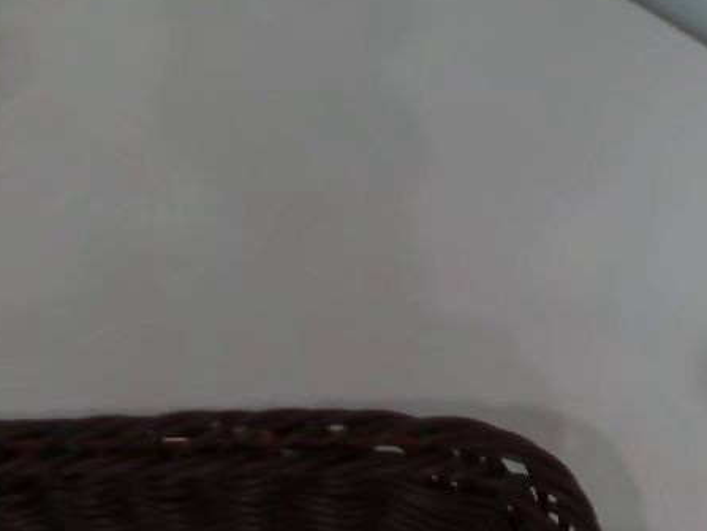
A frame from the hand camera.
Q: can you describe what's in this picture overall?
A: it's a dim, slightly blurry view of a plain pale grey or white surface. the rim of a dark woven wicker-style item with a rounded corner runs along the bottom. there's also a small strip of something different past an edge in the top right corner.
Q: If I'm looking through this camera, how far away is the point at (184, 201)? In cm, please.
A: 38.4 centimeters
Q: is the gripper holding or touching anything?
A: no gripper is visible, so i can't see it holding or touching anything.
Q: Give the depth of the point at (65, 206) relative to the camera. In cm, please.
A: 38.4 centimeters
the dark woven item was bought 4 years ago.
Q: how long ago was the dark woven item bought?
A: 4 years ago
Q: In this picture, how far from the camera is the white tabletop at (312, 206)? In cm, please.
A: 38.2 centimeters
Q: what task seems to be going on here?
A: can't tell from this view
